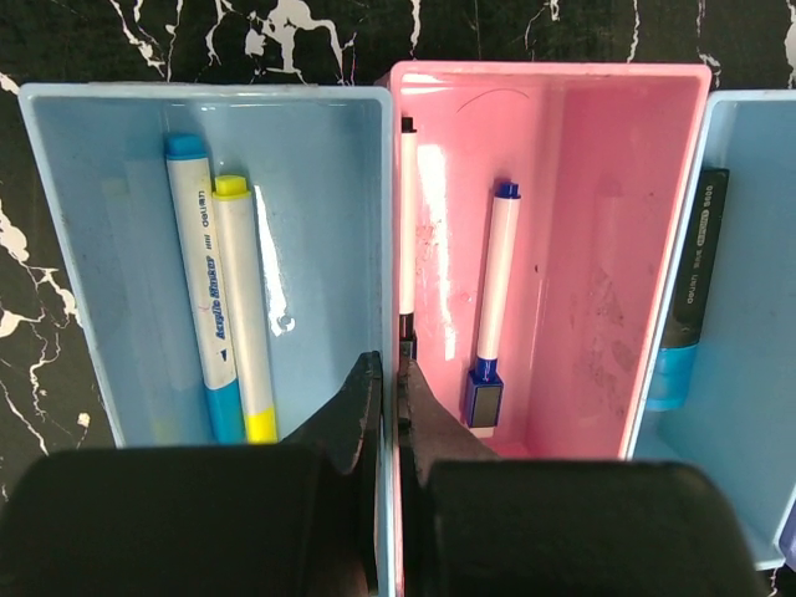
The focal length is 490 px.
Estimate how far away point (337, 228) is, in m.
0.180
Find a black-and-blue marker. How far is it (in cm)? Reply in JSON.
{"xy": [694, 292], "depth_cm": 19.9}
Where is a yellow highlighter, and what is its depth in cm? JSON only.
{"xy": [244, 311], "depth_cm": 17.8}
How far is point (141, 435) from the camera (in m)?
0.146
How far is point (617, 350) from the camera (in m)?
0.153
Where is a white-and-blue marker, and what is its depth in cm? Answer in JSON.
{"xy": [199, 280], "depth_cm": 16.9}
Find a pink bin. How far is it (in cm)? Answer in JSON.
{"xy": [597, 187], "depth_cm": 15.6}
